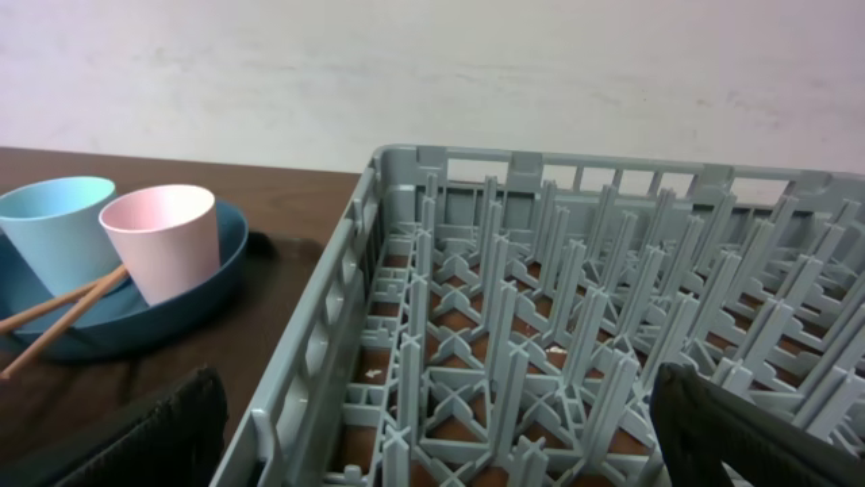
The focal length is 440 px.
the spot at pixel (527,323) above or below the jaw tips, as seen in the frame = above
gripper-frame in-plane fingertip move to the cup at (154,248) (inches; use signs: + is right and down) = -7.6, 2.4
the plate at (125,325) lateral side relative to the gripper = left
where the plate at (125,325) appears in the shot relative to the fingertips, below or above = above
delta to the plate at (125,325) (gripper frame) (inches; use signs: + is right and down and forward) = -7.8, 3.8, 6.4
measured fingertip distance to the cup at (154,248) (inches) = 11.3
